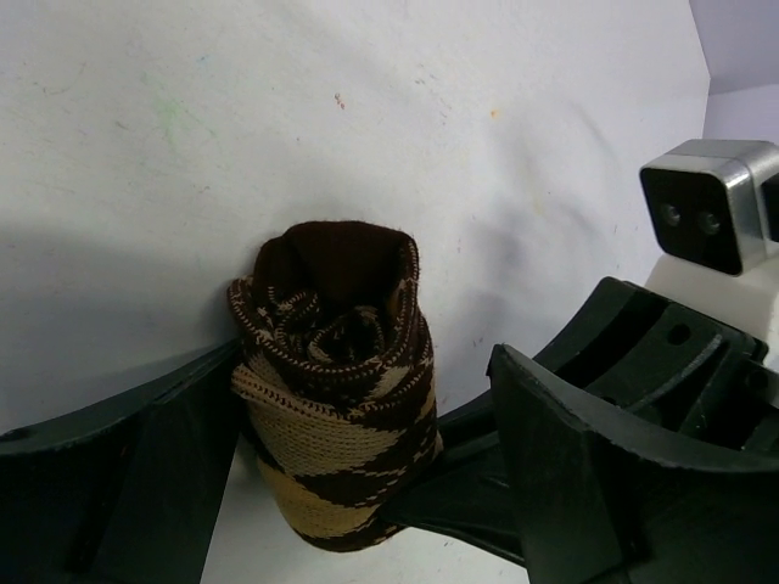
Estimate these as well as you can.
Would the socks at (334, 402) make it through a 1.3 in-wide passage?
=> Nope.
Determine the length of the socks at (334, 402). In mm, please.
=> Probably 109 mm.
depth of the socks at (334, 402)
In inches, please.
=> That's 4.9 in.
